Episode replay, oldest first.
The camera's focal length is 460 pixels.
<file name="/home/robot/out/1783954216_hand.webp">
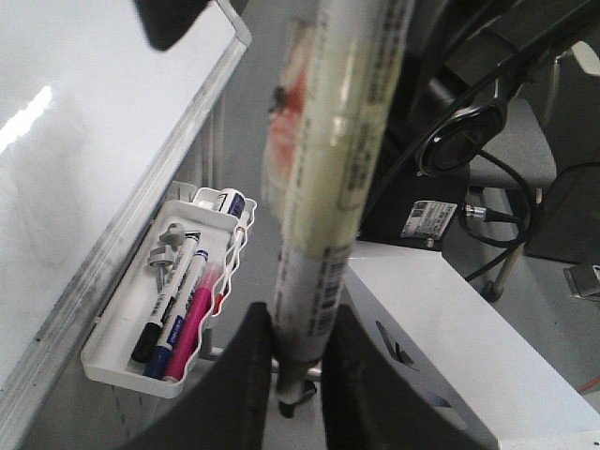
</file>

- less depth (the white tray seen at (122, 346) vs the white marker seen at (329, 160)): the white marker
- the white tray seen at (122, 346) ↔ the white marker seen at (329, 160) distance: 38.7 centimetres
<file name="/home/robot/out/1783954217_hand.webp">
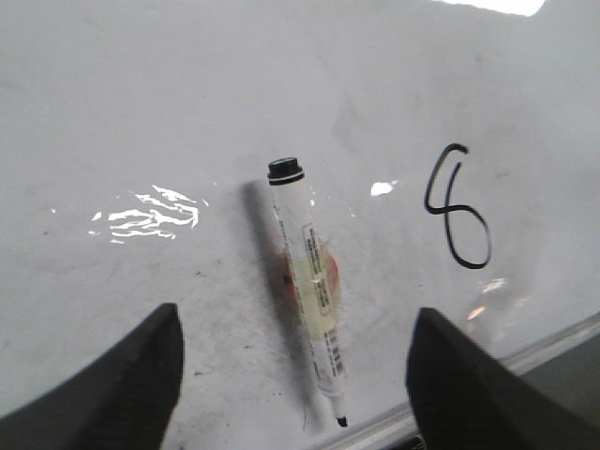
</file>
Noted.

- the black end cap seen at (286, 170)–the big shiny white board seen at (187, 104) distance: 5.0 centimetres
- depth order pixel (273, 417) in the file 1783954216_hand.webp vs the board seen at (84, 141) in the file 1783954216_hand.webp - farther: pixel (273, 417) in the file 1783954216_hand.webp
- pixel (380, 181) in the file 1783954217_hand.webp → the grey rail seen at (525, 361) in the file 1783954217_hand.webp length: 20.4 centimetres
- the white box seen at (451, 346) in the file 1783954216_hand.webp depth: 42.9 centimetres
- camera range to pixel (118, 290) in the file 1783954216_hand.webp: 42.7 centimetres
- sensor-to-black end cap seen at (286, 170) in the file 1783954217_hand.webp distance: 19.7 centimetres
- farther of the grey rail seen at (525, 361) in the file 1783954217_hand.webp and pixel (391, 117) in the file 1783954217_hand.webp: the grey rail seen at (525, 361) in the file 1783954217_hand.webp
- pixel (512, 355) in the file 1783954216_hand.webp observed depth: 43.9 centimetres
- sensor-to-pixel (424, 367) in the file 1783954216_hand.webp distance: 42.8 centimetres
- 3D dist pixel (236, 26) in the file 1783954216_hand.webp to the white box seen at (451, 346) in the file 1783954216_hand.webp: 39.9 centimetres
